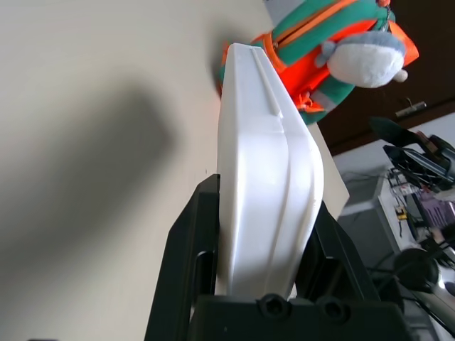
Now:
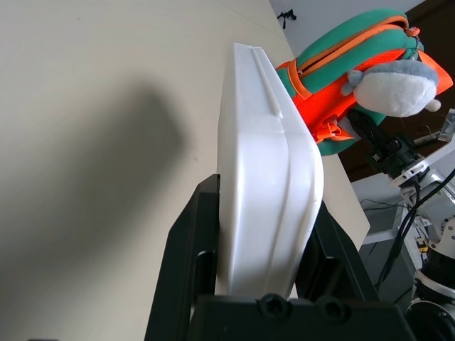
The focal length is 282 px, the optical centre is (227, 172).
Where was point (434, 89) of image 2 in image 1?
[401, 60]
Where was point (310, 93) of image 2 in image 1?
[285, 66]
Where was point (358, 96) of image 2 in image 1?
[331, 68]
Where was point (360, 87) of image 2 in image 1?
[333, 59]
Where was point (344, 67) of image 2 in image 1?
[318, 39]
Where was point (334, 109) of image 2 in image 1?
[308, 82]
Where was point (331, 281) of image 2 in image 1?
on the gripper
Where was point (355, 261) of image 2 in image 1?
on the gripper
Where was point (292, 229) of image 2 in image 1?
on the gripper
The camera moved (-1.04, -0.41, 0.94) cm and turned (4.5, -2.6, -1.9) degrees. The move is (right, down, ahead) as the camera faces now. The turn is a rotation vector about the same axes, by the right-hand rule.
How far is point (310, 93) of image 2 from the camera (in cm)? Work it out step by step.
In image 1: (285, 66)
Lens distortion: small
Corrected for the turn = (285, 66) rotated by (-4.5, 2.6, 1.9) degrees = (300, 92)
Parallax in x = 300 - 310 = -10 px
Pixels from centre = 300 - 227 = 73 px
Depth = (focal length * move right - pixels from centre * move ahead) / parallax = (282 * (-1.04) - 73 * 0.94) / (-10) = (-293.28 - 68.62) / (-10) = -361.9 / (-10) = 36.2 cm
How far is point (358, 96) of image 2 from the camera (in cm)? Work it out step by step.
In image 1: (331, 68)
Lens distortion: small
Corrected for the turn = (331, 68) rotated by (-4.5, 2.6, 1.9) degrees = (346, 95)
Parallax in x = 346 - 358 = -12 px
Pixels from centre = 346 - 227 = 119 px
Depth = (focal length * move right - pixels from centre * move ahead) / parallax = (282 * (-1.04) - 119 * 0.94) / (-12) = (-293.28 - 111.86) / (-12) = -405.14 / (-12) = 33.8 cm
